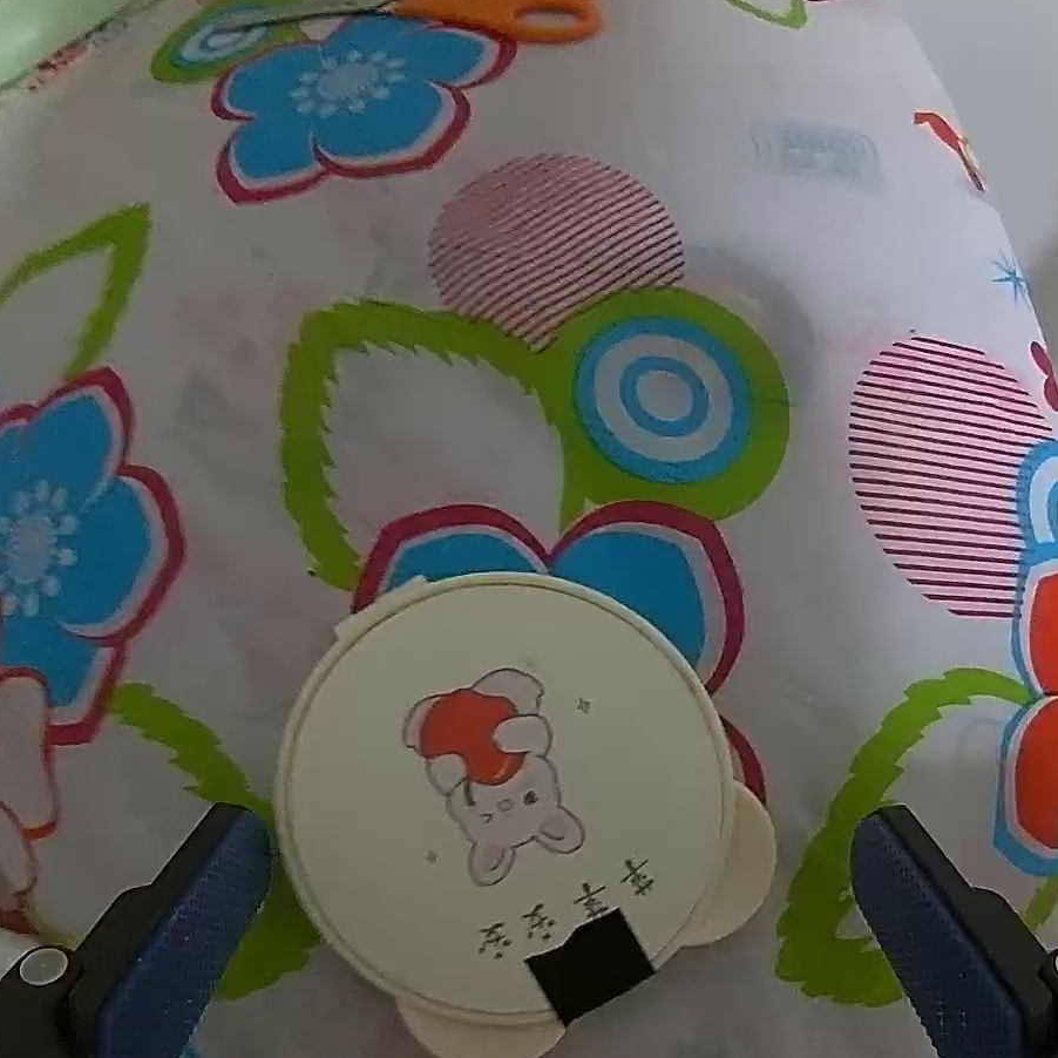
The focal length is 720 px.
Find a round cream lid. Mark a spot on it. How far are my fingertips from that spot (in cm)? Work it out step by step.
Where the fingertips would meet: at (564, 808), depth ≈ 12.9 cm
Round cream lid: at (502, 761), depth ≈ 11.2 cm
Forward = object depth - fingertip depth = 11.2 - 12.9 = -1.7 cm
Right of the fingertips ≈ -1.0 cm
Down from the fingertips ≈ -1.3 cm
Distance = √(forward² + right² + down²) = √((-1.7)² + (-1.0)² + (-1.3)²) = 2.4 cm
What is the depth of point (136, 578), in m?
0.125
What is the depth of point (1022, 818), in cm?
12.0
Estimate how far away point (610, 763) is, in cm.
11.3
